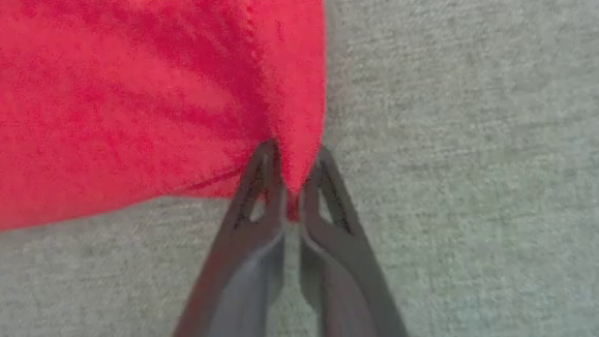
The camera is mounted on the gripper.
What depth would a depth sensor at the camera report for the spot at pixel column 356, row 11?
9.2 centimetres

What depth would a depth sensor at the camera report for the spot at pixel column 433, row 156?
9.5 centimetres

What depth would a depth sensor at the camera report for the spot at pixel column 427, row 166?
9.5 centimetres

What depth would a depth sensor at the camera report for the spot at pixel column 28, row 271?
11.0 centimetres

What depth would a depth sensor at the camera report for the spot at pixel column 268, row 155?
9.6 centimetres

